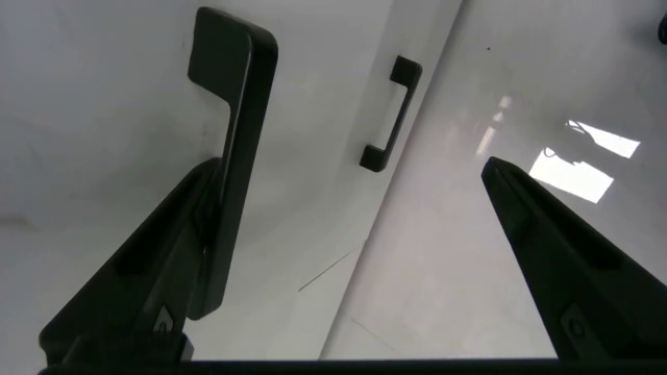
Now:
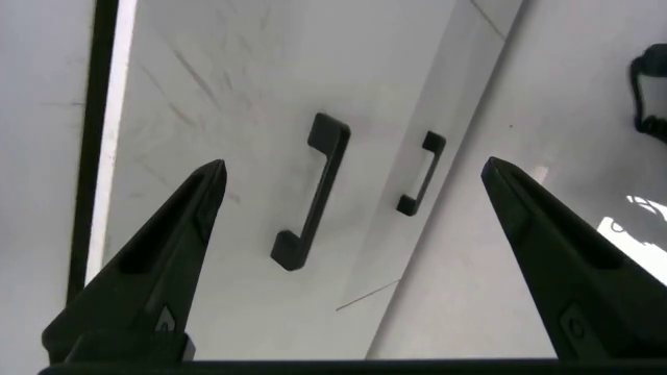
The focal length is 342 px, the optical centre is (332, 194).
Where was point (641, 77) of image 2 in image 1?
out of view
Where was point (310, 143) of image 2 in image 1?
[193, 78]
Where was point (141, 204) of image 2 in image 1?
out of view
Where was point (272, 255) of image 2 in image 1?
hidden
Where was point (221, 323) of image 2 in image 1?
out of view
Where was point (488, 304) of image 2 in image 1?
[463, 257]
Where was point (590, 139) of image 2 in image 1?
[586, 58]
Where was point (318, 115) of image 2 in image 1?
[201, 11]
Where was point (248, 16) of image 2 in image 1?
out of view
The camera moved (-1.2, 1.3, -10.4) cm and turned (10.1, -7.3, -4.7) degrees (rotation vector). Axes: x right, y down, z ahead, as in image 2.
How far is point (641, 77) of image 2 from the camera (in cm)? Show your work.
Match in image 1: out of view, so can't triangulate
Depth by eye ≈ 42.1 cm
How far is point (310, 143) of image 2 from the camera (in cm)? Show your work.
Match in image 1: (193, 78)
Lens distortion: small
Without the rotation = (193, 78) rotated by (-10.1, 7.3, 4.7) degrees = (253, 137)
Parallax in x = 253 - 310 = -57 px
Pixels from centre = 253 - 332 = -79 px
Depth = (focal length × move right - pixels from centre × move ahead) / parallax = (342 × (-1.2) - (-79) × (-10.4)) / (-57) = (-410.4 - 821.6) / (-57) = -1232 / (-57) = 21.6 cm
